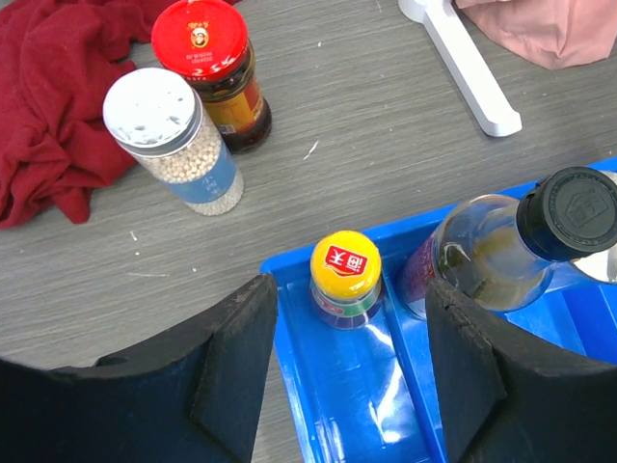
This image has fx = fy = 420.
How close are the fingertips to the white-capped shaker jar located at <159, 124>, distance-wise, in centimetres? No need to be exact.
approximately 18 centimetres
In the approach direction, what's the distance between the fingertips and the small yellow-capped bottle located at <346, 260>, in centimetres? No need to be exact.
approximately 3 centimetres
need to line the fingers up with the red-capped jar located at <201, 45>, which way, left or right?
left
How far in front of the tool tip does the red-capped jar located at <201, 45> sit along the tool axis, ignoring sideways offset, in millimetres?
approximately 200 millimetres
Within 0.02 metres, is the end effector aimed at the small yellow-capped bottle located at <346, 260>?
nope
